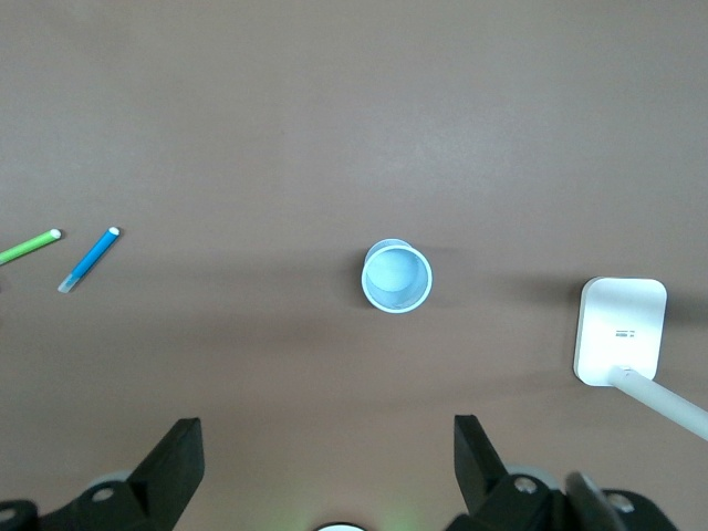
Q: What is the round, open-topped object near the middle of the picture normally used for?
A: Holding drinks
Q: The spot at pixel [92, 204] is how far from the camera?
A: It's about 63.9 centimeters away.
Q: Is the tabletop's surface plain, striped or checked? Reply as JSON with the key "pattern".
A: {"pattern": "plain"}
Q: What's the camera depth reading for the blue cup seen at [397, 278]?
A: 63.9 centimeters, roughly.
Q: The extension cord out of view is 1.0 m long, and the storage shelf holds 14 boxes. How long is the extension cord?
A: 1.0 m
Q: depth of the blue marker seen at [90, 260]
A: It's about 64.0 centimeters away.
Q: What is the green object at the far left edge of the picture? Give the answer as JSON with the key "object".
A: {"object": "marker"}
